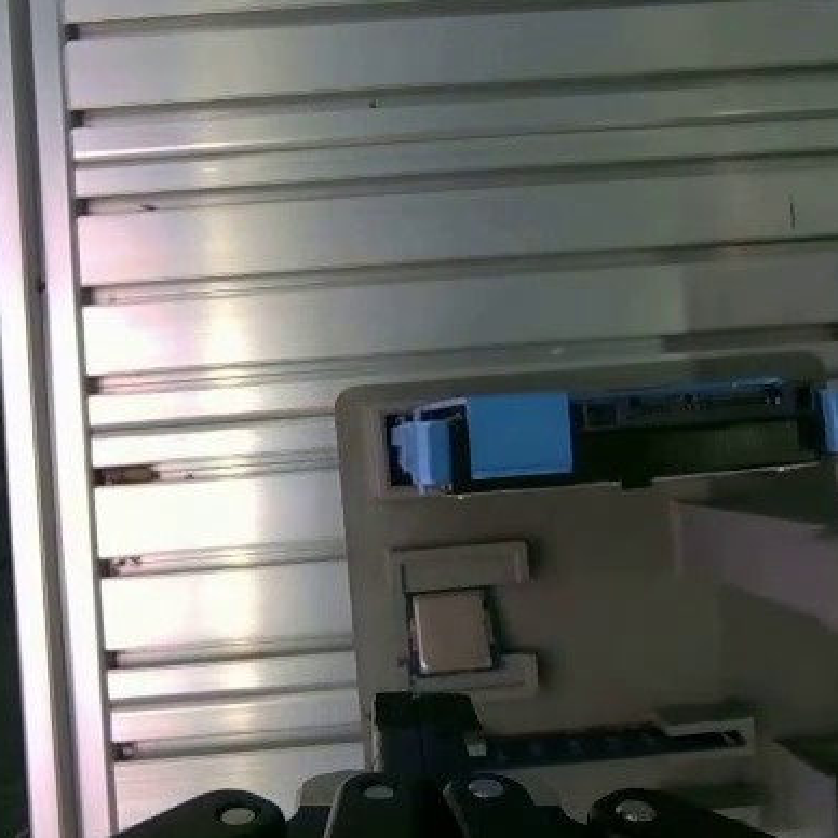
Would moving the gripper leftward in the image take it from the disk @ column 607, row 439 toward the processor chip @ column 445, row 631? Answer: Yes.
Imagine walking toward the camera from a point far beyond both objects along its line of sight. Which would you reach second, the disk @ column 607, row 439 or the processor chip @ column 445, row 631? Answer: The disk.
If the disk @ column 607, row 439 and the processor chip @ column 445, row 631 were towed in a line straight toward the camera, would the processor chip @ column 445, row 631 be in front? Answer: No.
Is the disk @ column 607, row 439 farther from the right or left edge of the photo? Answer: Left.
